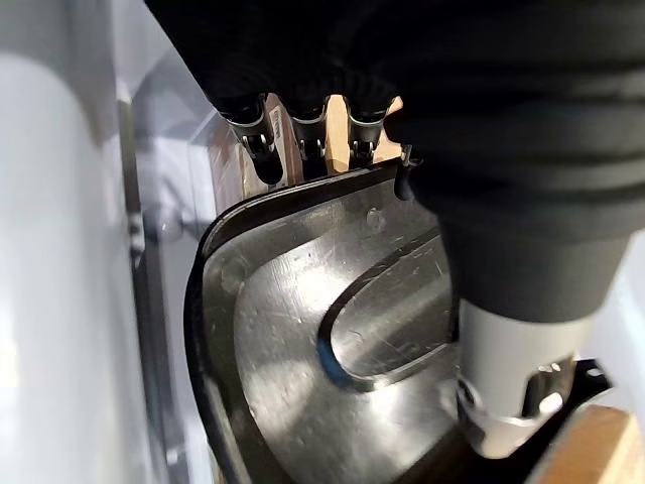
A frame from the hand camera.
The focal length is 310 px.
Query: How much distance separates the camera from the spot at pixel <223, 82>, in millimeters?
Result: 90 millimeters from the camera.
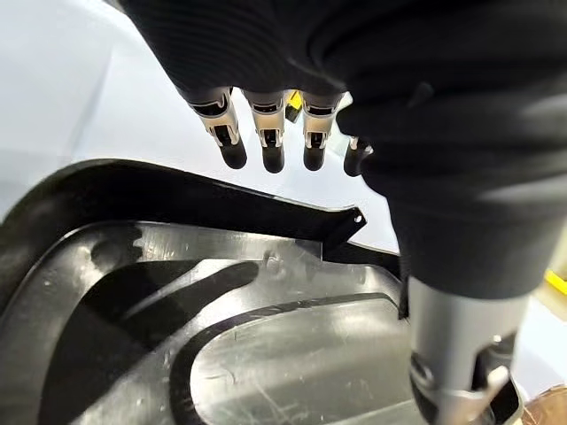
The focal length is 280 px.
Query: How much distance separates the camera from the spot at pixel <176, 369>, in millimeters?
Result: 126 millimeters from the camera.
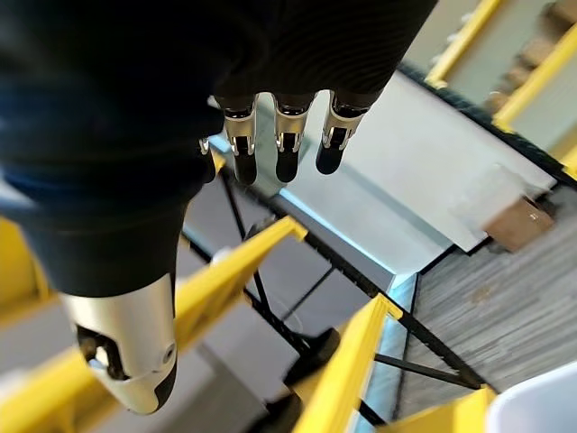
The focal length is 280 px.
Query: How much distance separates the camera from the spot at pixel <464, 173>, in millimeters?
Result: 1501 millimeters from the camera.
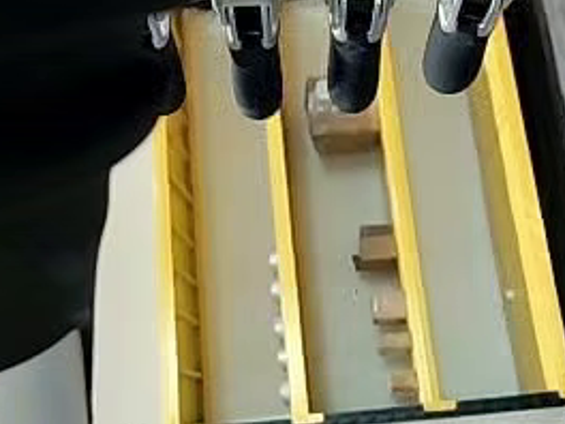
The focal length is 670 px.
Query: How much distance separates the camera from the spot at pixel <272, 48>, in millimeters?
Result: 170 millimeters from the camera.
